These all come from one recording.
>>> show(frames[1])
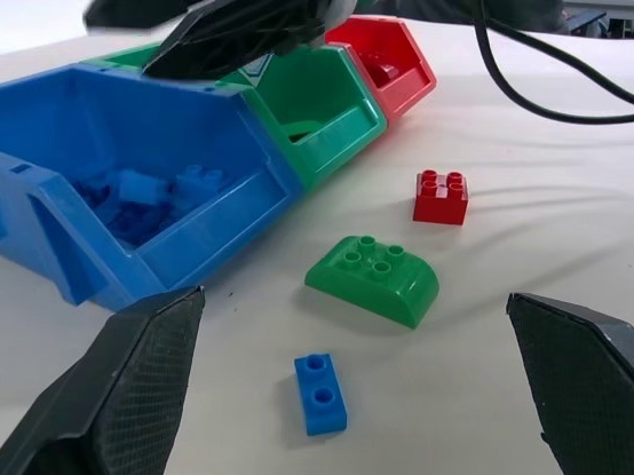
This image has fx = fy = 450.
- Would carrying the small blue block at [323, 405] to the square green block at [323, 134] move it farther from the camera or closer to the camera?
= farther
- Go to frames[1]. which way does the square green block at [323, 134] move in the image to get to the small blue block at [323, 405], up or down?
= down
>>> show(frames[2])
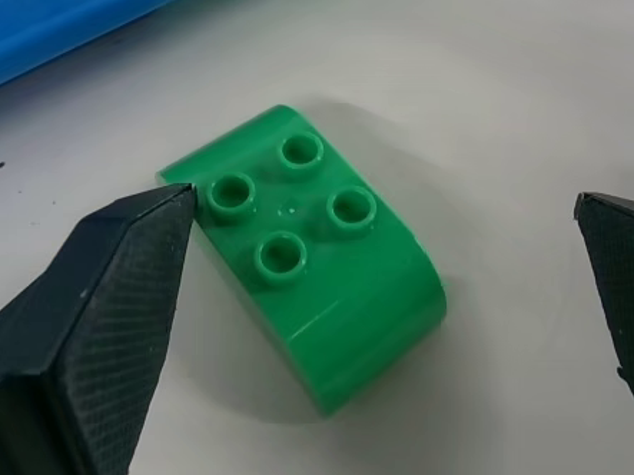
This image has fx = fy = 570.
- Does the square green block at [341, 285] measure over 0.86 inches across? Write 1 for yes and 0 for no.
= 1
